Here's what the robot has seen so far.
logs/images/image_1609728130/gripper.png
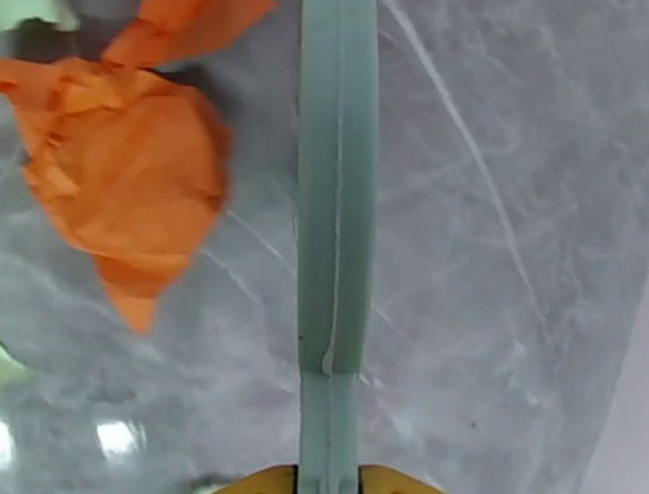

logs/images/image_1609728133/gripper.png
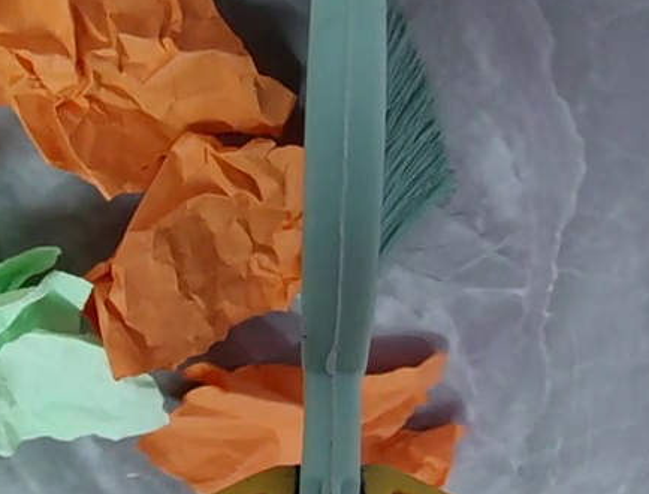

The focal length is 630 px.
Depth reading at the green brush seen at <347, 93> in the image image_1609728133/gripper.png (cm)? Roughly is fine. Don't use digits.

seven centimetres

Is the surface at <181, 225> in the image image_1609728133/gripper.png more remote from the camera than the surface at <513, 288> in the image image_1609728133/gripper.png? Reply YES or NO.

NO

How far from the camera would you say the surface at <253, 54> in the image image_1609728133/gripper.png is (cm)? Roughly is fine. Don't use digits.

sixteen centimetres

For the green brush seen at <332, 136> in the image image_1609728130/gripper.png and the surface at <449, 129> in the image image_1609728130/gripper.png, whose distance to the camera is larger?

the surface at <449, 129> in the image image_1609728130/gripper.png

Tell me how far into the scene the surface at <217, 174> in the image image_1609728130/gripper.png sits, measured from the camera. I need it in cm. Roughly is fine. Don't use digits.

nineteen centimetres

